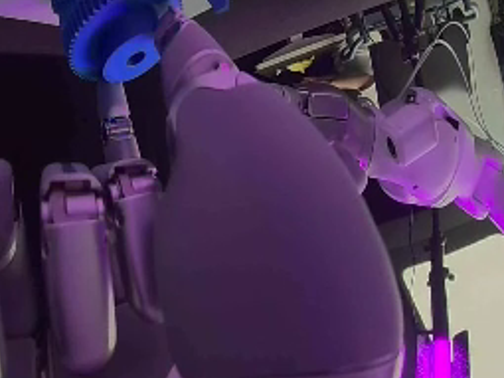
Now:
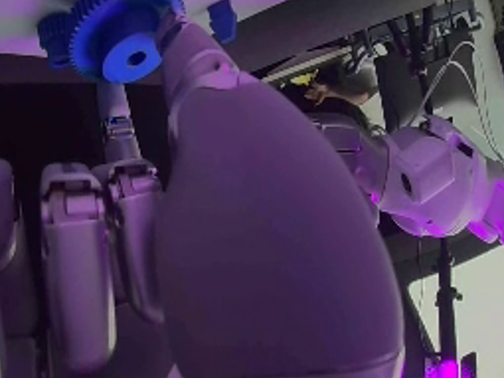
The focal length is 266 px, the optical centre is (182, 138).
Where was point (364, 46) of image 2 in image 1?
[359, 33]
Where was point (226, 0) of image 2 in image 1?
out of view
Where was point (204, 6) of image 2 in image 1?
out of view
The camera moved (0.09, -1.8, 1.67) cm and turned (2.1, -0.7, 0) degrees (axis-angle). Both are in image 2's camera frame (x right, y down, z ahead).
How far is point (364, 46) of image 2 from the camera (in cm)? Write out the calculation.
Match in image 1: (359, 33)
Lens distortion: too large to triangulate
Estimated depth ≈ 110.1 cm
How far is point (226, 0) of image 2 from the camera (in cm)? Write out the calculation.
Match in image 1: out of view, so can't triangulate
Estimated depth ≈ 19.2 cm
